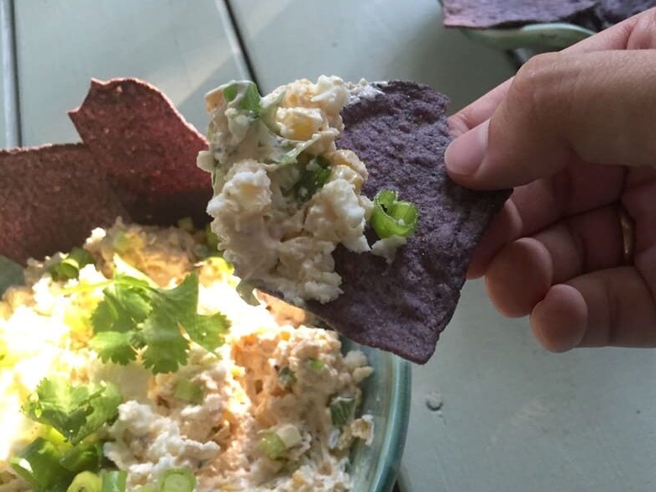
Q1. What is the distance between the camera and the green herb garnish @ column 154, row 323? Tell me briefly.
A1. Around 25.2 cm.

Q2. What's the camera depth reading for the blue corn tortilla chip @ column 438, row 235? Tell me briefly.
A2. Approximately 22.8 cm.

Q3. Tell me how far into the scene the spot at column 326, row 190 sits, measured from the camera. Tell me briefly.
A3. About 21.8 cm.

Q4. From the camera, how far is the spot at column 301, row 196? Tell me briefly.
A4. Somewhere near 22.1 cm.

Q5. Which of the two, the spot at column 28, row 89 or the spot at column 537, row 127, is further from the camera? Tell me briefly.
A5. The spot at column 28, row 89, it's more distant.

